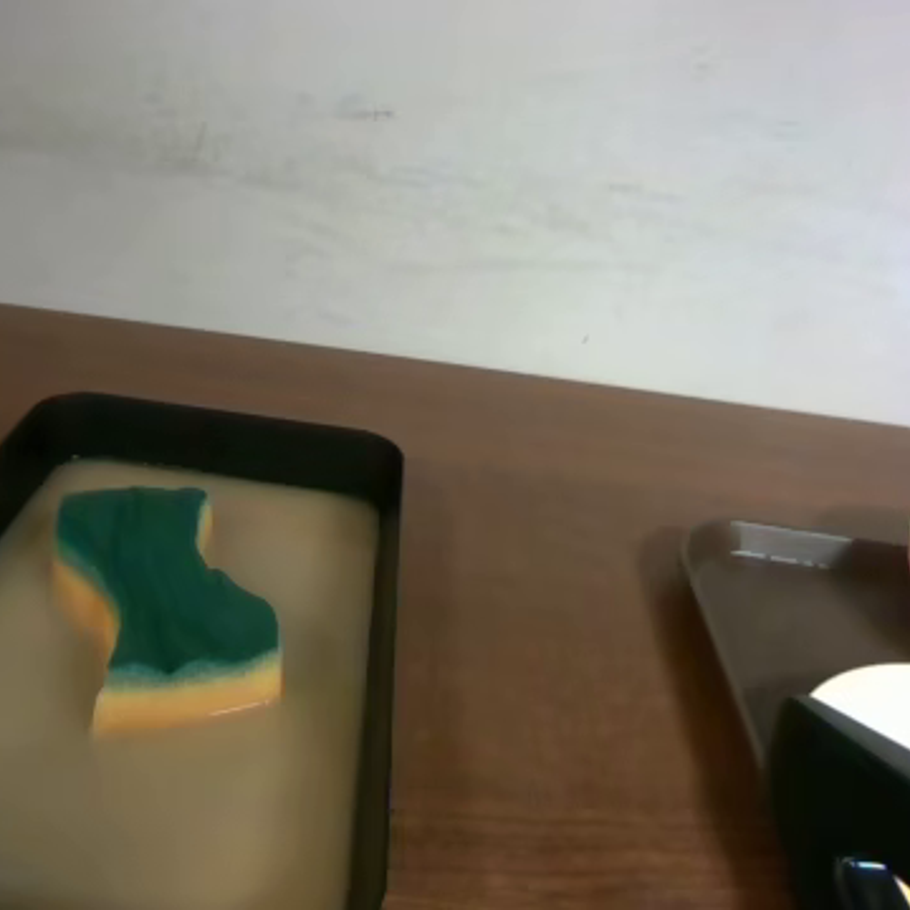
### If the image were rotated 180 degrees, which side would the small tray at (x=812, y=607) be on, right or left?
left

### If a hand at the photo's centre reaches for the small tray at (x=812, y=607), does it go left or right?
right

